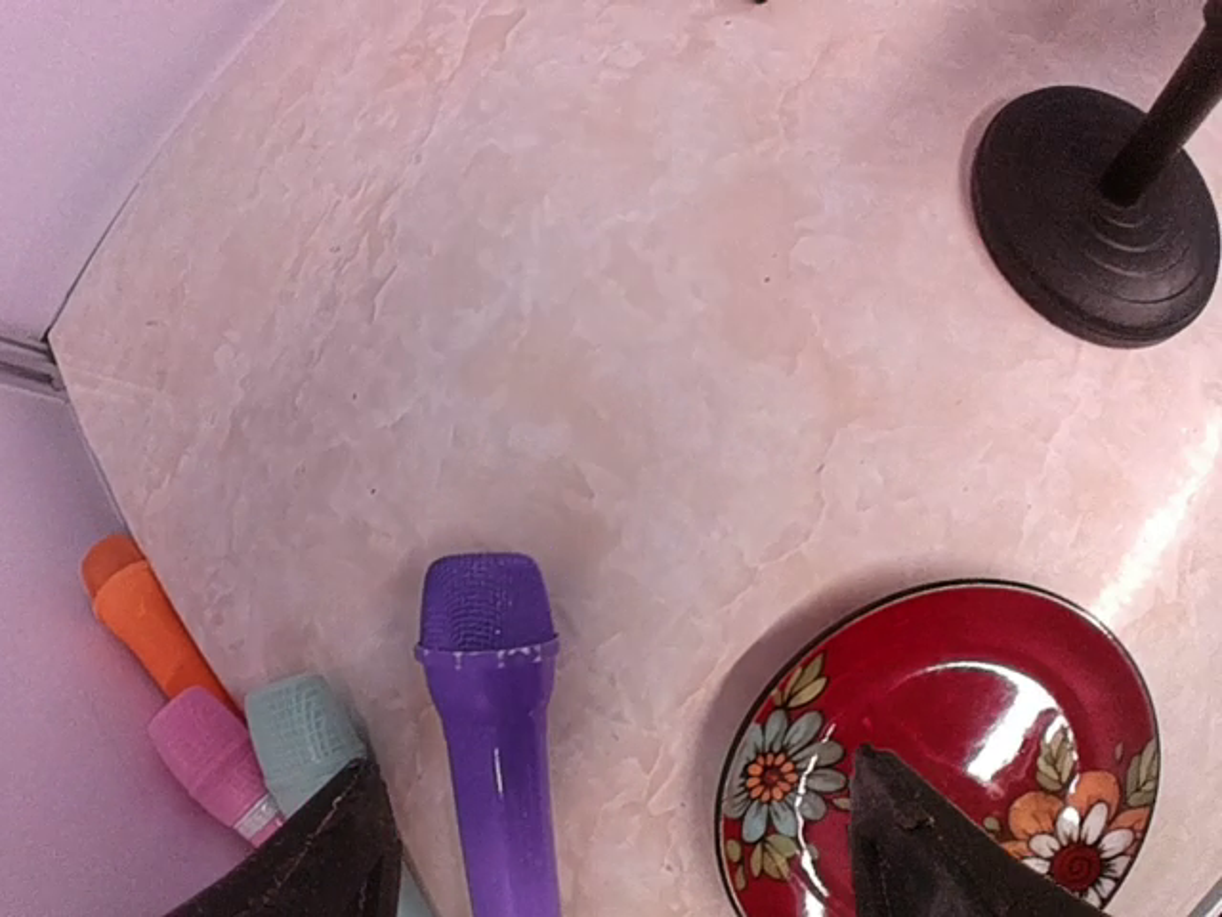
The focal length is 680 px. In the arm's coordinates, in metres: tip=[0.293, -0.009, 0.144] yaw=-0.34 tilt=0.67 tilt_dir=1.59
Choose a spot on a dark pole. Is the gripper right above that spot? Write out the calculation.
Dark pole: pixel (1148, 144)
Going straight down, the gripper lands at: (725, 666)
Offset right in the image ≈ 0.161 m
Offset up in the image ≈ 0.158 m
Image right, in the arm's axes = (cos(yaw), sin(yaw)) = (cos(-0.34), sin(-0.34)) = (0.943, -0.333)
Image up, in the arm's axes = (-sin(yaw), cos(yaw)) = (0.333, 0.943)
Move = offset right × image right + offset up × image up = 0.161 × (0.943, -0.333) + 0.158 × (0.333, 0.943) = (0.204, 0.095) m
Target = tip + move = (0.293, -0.009) + (0.204, 0.095) = (0.497, 0.086) m
Length of the move = √(0.204² + 0.095²) = 0.225 m
Lined up (within 0.02 m)? 0.225 ≥ 0.02, so no
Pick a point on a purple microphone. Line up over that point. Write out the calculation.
Purple microphone: pixel (485, 650)
Going straight down, the gripper lands at: (725, 666)
Offset right in the image ≈ -0.067 m
Offset up in the image ≈ 0.010 m
Image right, in the arm's axes = (cos(yaw), sin(yaw)) = (cos(-0.34), sin(-0.34)) = (0.943, -0.333)
Image up, in the arm's axes = (-sin(yaw), cos(yaw)) = (0.333, 0.943)
Move = offset right × image right + offset up × image up = -0.067 × (0.943, -0.333) + 0.010 × (0.333, 0.943) = (-0.060, 0.032) m
Target = tip + move = (0.293, -0.009) + (-0.060, 0.032) = (0.233, 0.023) m
Length of the move = √((-0.060)² + 0.032²) = 0.068 m
Already lined up (within 0.02 m)? 0.068 ≥ 0.02, so no
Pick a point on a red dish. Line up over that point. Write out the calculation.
Red dish: pixel (995, 686)
Going straight down, the gripper lands at: (725, 666)
Offset right in the image ≈ 0.094 m
Offset up in the image ≈ -0.013 m
Image right, in the arm's axes = (cos(yaw), sin(yaw)) = (cos(-0.34), sin(-0.34)) = (0.943, -0.333)
Image up, in the arm's axes = (-sin(yaw), cos(yaw)) = (0.333, 0.943)
Move = offset right × image right + offset up × image up = 0.094 × (0.943, -0.333) + (-0.013) × (0.333, 0.943) = (0.084, -0.044) m
Target = tip + move = (0.293, -0.009) + (0.084, -0.044) = (0.377, -0.053) m
Length of the move = √(0.084² + (-0.044)²) = 0.095 m
Already lined up (within 0.02 m)? 0.095 ≥ 0.02, so no
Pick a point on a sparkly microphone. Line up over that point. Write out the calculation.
Sparkly microphone: pixel (197, 734)
Going straight down, the gripper lands at: (725, 666)
Offset right in the image ≈ -0.223 m
Offset up in the image ≈ -0.043 m
Image right, in the arm's axes = (cos(yaw), sin(yaw)) = (cos(-0.34), sin(-0.34)) = (0.943, -0.333)
Image up, in the arm's axes = (-sin(yaw), cos(yaw)) = (0.333, 0.943)
Move = offset right × image right + offset up × image up = -0.223 × (0.943, -0.333) + (-0.043) × (0.333, 0.943) = (-0.225, 0.034) m
Target = tip + move = (0.293, -0.009) + (-0.225, 0.034) = (0.068, 0.025) m
Length of the move = √((-0.225)² + 0.034²) = 0.228 m
Already lined up (within 0.02 m)? 0.228 ≥ 0.02, so no
